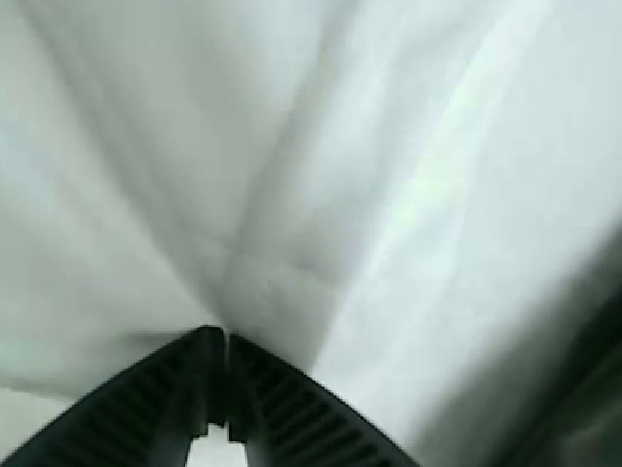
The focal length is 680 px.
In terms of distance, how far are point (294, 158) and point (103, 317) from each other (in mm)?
47

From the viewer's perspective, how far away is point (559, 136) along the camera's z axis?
13.2cm

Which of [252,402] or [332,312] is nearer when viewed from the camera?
[252,402]

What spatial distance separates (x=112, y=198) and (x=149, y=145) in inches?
0.46

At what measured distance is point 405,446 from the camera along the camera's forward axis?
0.471 ft

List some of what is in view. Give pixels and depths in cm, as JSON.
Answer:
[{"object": "white shirt", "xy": [68, 119], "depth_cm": 11.6}]

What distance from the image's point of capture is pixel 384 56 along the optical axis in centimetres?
12.3

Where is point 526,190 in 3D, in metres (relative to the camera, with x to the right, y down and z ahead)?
(0.041, -0.008, 0.134)

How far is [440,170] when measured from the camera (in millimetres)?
130

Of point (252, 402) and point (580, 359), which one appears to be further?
point (580, 359)

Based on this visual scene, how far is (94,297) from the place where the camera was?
0.407 ft

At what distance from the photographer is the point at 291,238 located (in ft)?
0.420

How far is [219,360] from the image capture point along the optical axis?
12.6 centimetres

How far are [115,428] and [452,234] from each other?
7.2 centimetres

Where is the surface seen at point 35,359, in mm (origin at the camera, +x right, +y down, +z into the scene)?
(-52, 24, 125)

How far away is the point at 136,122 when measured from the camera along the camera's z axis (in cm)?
11.8

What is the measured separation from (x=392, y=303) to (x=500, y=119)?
1.57 inches
